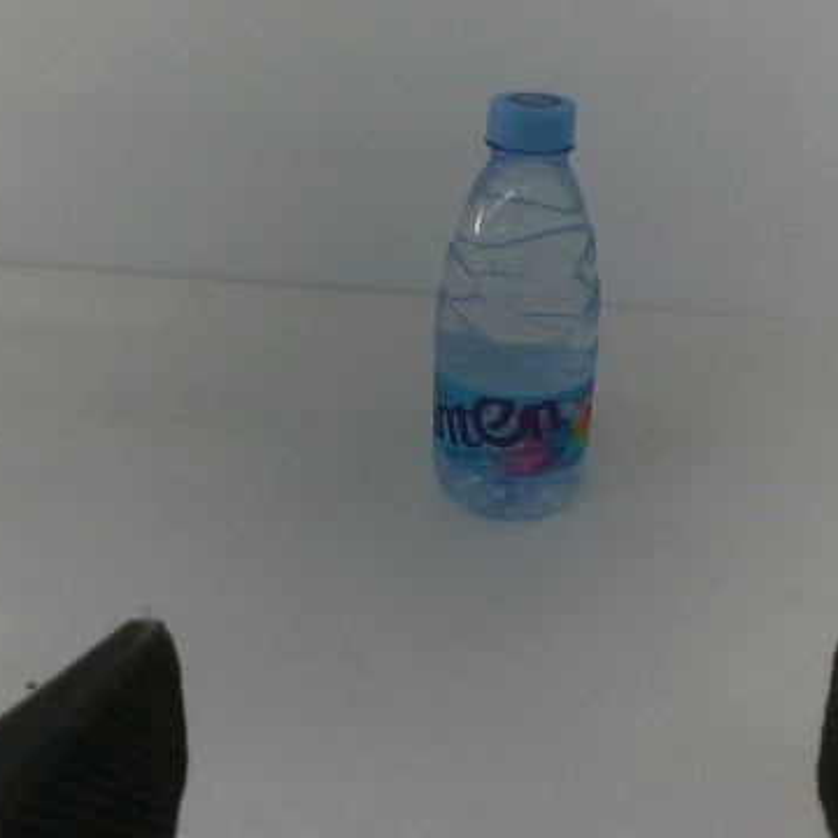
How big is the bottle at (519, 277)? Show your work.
True size ≈ 16.7 cm
Endpoints: (507, 518), (529, 93)
Size in pixels = √((529 − 507)² + (518 − 93)²) = 426 px
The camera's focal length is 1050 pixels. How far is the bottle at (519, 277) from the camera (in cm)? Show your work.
Distance from the camera = focal length × true size ÷ size in pixels = 1050 × 16.7 ÷ 426 = 41.2 cm
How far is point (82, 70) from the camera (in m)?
0.591
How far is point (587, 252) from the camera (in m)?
0.401
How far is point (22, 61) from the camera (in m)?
0.590
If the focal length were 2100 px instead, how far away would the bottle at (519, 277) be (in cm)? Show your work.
Distance from the camera = focal length × true size ÷ size in pixels = 2100 × 16.7 ÷ 426 = 82.3 cm
